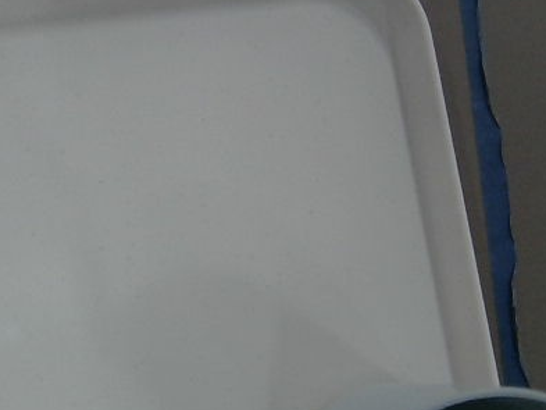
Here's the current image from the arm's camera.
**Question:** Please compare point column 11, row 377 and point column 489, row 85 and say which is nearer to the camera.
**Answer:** point column 11, row 377

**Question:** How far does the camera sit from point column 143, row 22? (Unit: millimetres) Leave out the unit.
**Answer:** 224

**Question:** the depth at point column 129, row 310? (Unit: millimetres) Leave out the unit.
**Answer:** 210

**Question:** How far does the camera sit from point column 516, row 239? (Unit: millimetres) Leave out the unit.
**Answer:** 236

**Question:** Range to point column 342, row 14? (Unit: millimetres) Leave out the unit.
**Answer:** 235

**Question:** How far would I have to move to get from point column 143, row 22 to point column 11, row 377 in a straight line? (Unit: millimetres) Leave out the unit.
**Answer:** 126

